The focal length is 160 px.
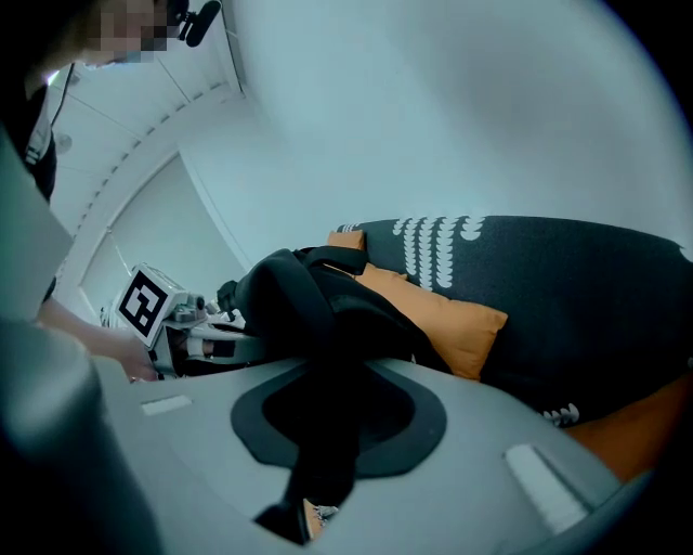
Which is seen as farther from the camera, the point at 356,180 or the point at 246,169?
the point at 246,169

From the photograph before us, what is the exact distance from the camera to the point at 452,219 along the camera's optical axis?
36.0 cm

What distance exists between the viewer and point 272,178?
159.2 cm

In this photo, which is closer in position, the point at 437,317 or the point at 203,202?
the point at 437,317

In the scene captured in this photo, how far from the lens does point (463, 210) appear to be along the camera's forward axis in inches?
13.14

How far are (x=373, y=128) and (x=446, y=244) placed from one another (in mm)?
423

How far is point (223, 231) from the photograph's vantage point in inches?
66.12

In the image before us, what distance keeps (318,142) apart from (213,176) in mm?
1642

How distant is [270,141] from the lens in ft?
4.709

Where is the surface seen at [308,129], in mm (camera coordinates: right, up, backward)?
(-208, 830, -745)

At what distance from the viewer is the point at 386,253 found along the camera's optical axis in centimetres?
62.7

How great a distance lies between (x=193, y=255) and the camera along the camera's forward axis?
67.44 inches

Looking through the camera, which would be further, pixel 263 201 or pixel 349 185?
pixel 263 201

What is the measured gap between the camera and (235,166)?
4.853ft

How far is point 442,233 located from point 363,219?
469 mm

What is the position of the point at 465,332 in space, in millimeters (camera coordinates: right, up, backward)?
(265, -126, -303)

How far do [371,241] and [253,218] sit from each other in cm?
160.9
